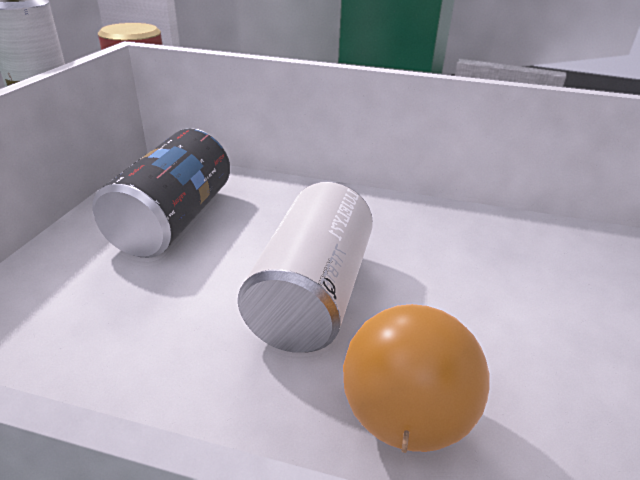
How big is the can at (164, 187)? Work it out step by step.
Physical size ~ 13.0 cm
Edge pixels: (110, 242), (214, 138)
Size in the image = sqrt((214 - 110)**2 + (242 - 138)**2) = 147 px
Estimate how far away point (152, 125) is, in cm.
53.6
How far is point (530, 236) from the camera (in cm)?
44.1
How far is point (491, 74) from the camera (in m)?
2.36
